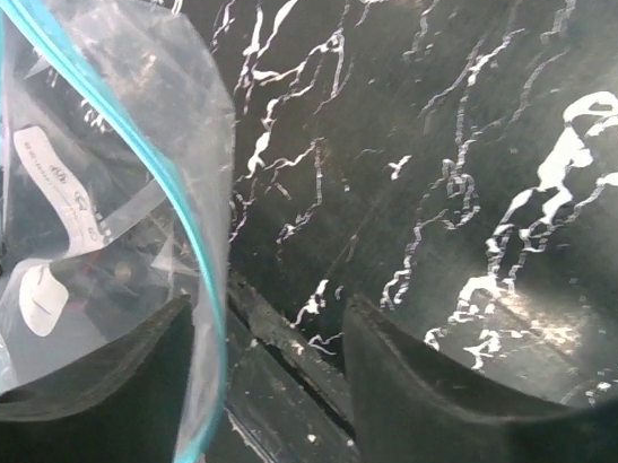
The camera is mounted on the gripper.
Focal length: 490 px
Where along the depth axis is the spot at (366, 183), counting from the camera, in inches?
12.0
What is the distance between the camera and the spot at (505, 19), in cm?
26.0
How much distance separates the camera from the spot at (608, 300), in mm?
245
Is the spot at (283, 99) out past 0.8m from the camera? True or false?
False
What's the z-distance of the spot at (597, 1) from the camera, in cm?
24.0
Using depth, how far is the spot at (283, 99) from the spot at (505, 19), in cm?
14.1
